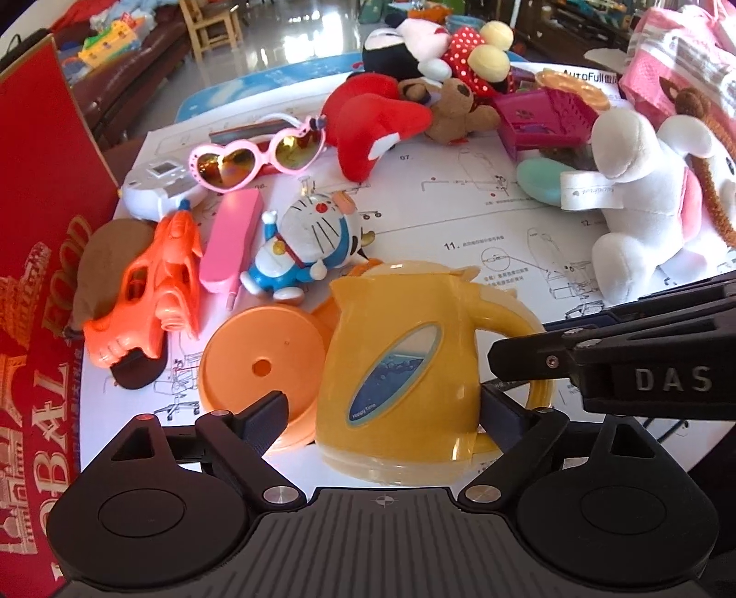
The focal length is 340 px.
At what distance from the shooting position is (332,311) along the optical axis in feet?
0.68

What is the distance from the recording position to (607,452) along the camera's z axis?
6.4 cm

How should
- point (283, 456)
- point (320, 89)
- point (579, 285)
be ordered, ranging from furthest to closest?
point (320, 89) > point (579, 285) > point (283, 456)

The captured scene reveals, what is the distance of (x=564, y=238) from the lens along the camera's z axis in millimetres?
251

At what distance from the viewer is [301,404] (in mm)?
170

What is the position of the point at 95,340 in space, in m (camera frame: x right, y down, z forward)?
(-0.193, 0.019, 0.171)

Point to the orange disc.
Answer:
(262, 363)

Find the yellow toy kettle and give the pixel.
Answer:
[405,367]

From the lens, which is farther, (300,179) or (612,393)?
(300,179)

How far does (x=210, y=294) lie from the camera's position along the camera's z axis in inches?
8.72

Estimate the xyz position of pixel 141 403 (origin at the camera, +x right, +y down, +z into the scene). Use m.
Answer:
(-0.163, 0.061, 0.185)

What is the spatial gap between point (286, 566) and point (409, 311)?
0.10 meters

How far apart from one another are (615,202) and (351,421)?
23.1cm

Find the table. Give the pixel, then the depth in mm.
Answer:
(459, 216), 258 mm

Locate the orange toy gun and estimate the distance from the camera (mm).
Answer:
(146, 294), 190 mm

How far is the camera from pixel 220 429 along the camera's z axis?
84mm

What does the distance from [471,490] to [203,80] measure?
2.37m

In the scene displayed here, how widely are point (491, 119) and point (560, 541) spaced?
1.066ft

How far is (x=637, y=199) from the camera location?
0.18m

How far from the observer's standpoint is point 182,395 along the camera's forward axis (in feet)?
0.62

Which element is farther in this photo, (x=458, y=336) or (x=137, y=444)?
(x=458, y=336)
